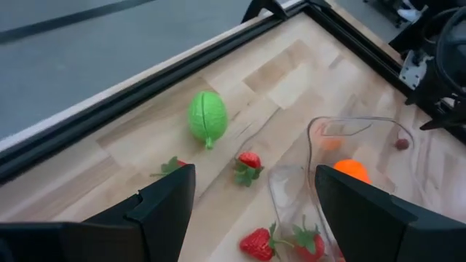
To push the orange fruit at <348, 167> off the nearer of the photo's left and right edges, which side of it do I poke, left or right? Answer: left
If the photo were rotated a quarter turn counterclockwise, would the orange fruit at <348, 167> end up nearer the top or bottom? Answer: top
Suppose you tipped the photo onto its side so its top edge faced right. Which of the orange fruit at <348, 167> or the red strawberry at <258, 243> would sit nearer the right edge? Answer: the orange fruit
